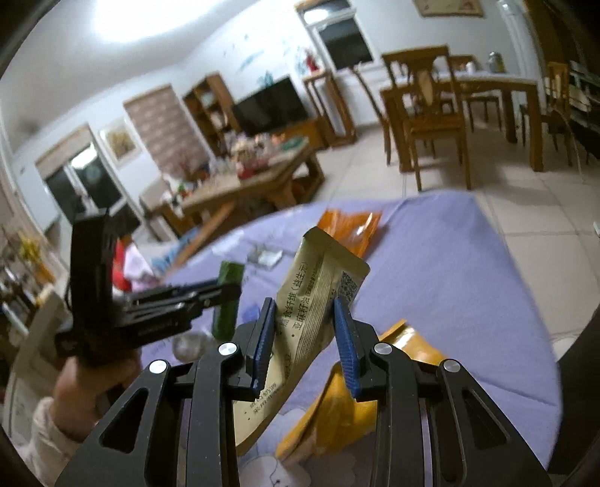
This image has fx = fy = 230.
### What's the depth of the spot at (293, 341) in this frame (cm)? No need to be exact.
About 11 cm from the camera.

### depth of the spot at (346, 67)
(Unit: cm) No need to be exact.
Somewhere near 250 cm.

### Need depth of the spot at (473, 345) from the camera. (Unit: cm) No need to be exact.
That's 13 cm.

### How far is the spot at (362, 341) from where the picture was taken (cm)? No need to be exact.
Depth: 9 cm.

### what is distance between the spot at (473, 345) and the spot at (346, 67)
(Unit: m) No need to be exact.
Best guess: 3.63 m.

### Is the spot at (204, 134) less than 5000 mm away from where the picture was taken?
Yes.

